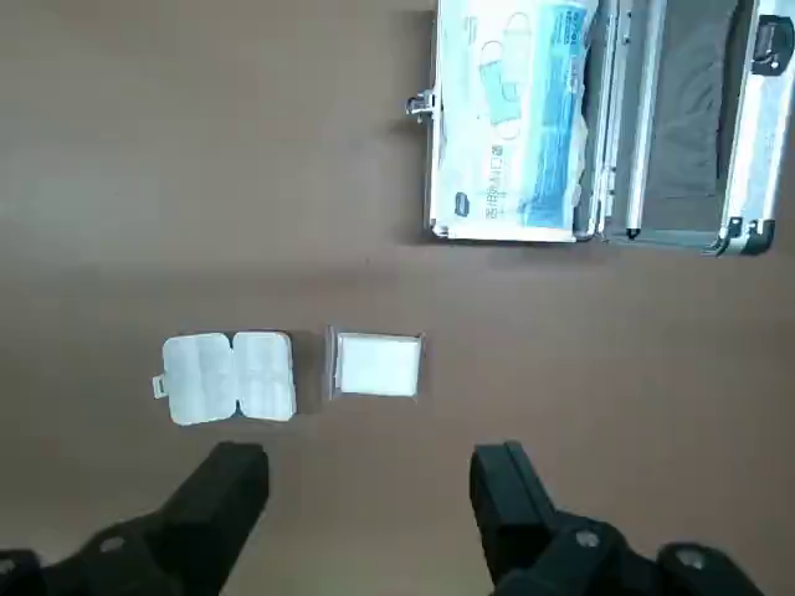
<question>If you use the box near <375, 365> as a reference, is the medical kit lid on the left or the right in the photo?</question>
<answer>right</answer>
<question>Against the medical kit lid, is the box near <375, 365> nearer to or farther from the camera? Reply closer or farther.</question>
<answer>farther</answer>
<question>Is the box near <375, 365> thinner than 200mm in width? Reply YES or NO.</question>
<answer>YES</answer>
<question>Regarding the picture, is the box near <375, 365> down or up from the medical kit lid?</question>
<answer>down</answer>
